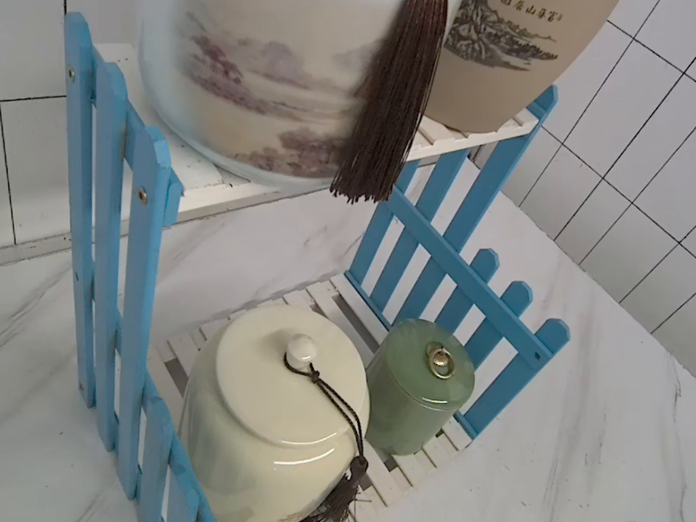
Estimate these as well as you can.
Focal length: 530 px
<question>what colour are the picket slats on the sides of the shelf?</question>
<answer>blue</answer>
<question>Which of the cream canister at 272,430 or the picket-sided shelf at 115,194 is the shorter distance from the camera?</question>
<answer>The picket-sided shelf is the nearer one.</answer>
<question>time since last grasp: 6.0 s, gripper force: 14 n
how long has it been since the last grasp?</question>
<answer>6.0 s</answer>
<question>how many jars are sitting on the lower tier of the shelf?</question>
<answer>two</answer>
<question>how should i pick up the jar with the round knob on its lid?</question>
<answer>hold it around the body with a gentle grip, since the lid may be loose.</answer>
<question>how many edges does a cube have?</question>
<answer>twelve edges</answer>
